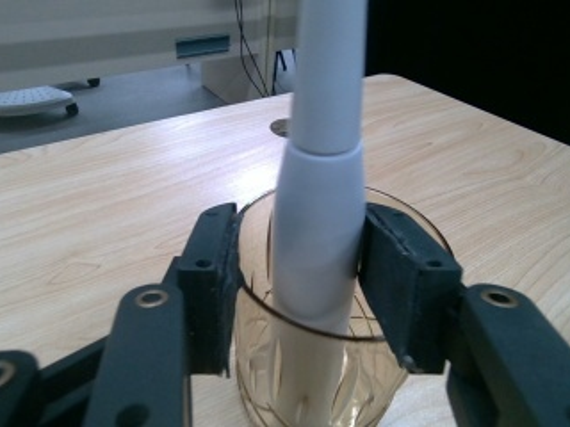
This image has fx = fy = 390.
Which of the toothbrush handle seen at (319, 232) and the point at (430, 378) is at the front, depth-wise? Reply in plain English. Answer: Going with the toothbrush handle seen at (319, 232).
What distance separates the point at (478, 100) from the camera? Reply in plain English. Answer: Around 111.7 cm.
Please tell me the depth of the point at (419, 91) as seen from the camera. Reply in plain English. Answer: It's 54.1 cm away.
